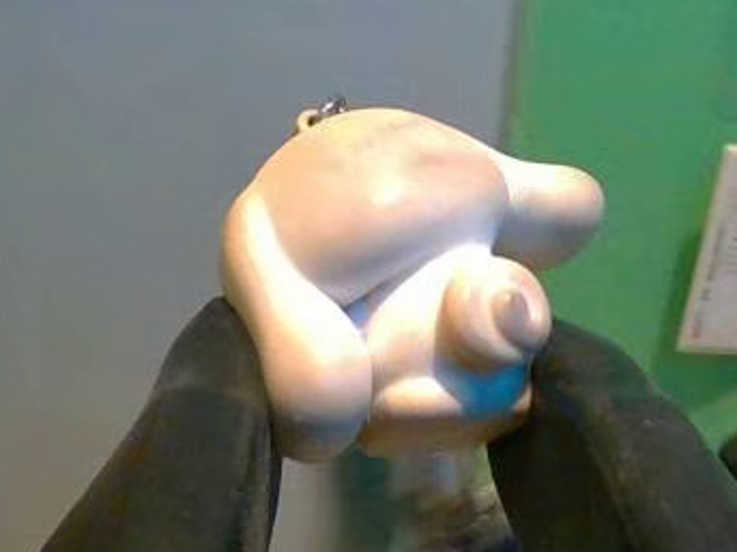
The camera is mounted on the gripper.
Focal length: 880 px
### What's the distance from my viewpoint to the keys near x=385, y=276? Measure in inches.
I'd say 3.4 inches.

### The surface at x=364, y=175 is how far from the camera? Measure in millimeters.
About 87 millimeters.

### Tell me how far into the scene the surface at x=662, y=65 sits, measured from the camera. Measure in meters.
I'd say 0.335 meters.

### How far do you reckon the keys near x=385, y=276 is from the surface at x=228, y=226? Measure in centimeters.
Roughly 1.8 centimeters.

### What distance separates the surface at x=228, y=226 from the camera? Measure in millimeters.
Around 93 millimeters.

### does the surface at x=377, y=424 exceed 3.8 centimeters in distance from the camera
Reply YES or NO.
YES

